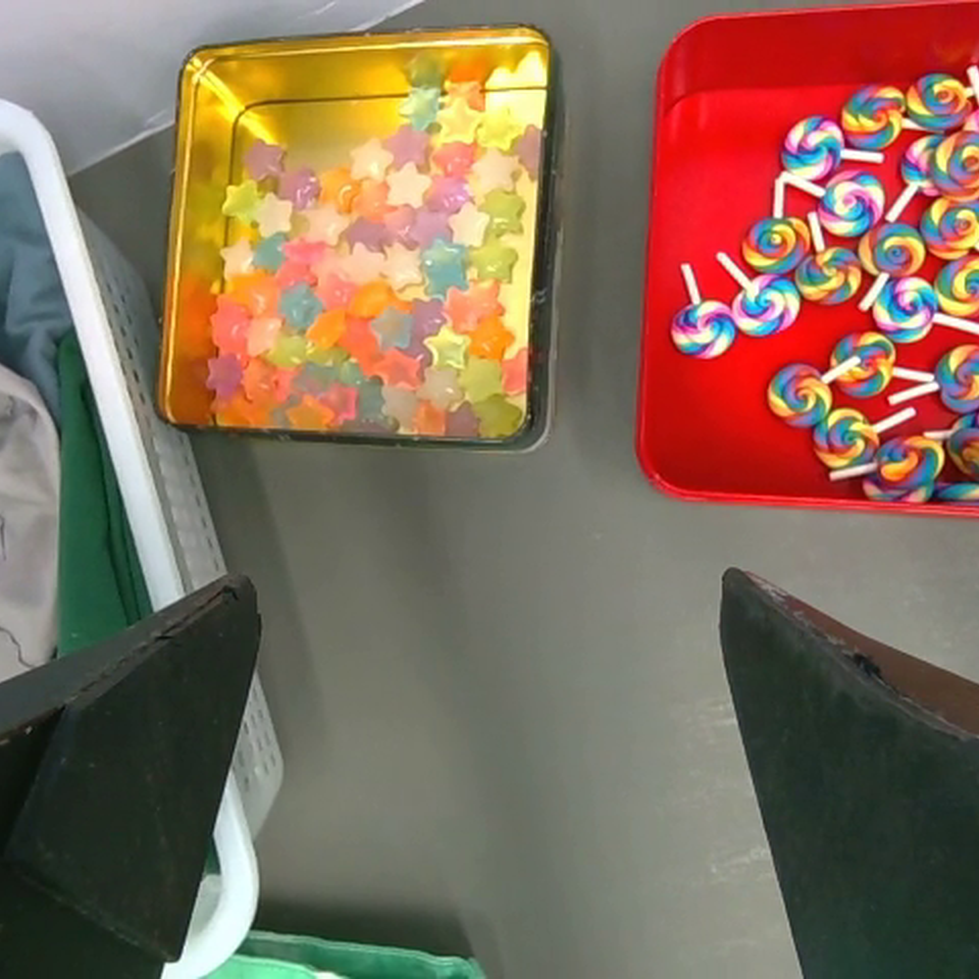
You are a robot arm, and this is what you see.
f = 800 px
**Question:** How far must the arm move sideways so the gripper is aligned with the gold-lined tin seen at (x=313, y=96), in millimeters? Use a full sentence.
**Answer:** Measured sideways from the fingers, the position of the gold-lined tin seen at (x=313, y=96) is 84 millimeters to the left.

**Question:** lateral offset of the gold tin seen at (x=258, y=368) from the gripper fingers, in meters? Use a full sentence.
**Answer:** For the fingers to line up with the gold tin seen at (x=258, y=368), the hand should shift 0.11 meters to the left.

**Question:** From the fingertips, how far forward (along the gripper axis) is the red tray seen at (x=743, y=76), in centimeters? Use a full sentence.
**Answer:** The approach-axis offset between the TCP and the red tray seen at (x=743, y=76) is 27 centimeters.

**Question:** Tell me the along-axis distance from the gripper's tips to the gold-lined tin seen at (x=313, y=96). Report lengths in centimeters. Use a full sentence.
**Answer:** Ignoring sideways offset, the gold-lined tin seen at (x=313, y=96) is ahead of the fingertips along the tool axis by 31 centimeters.

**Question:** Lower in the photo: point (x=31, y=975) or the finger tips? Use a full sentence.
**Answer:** Point (x=31, y=975) is lower in the photo.

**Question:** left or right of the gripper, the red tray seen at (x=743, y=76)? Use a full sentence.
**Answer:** To center on the red tray seen at (x=743, y=76), the arm must translate right.

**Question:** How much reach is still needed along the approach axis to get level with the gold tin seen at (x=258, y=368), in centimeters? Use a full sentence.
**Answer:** Projected onto the approach axis, the distance from the fingertips to the gold tin seen at (x=258, y=368) comes to 21 centimeters.

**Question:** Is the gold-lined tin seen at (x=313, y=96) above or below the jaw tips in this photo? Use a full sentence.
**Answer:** The gold-lined tin seen at (x=313, y=96) appears above the jaw tips in the photo.

